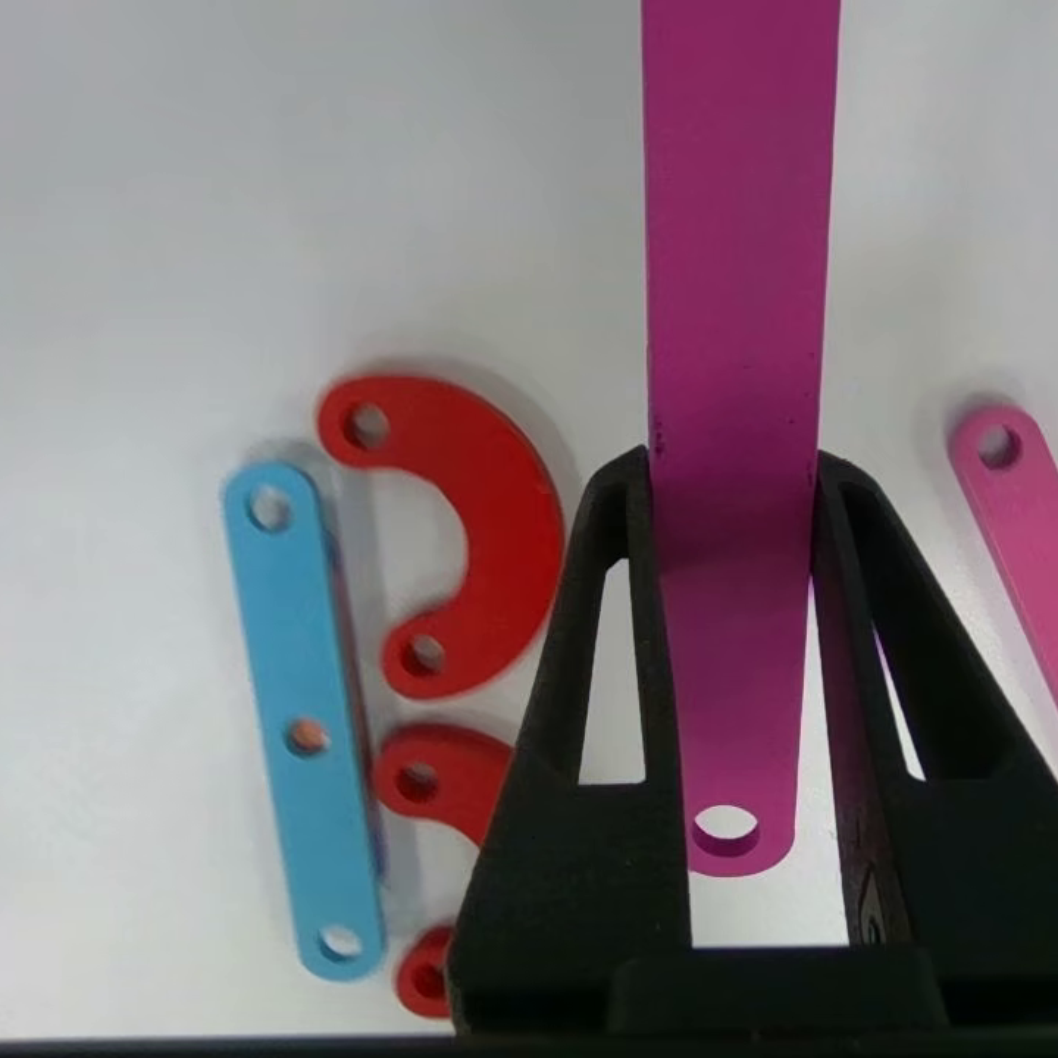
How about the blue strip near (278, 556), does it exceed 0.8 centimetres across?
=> yep
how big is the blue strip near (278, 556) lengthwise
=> about 11.9 centimetres
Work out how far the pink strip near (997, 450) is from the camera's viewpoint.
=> about 19.9 centimetres
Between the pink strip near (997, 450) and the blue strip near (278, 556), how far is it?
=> about 15.2 centimetres
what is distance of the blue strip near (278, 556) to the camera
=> about 19.7 centimetres
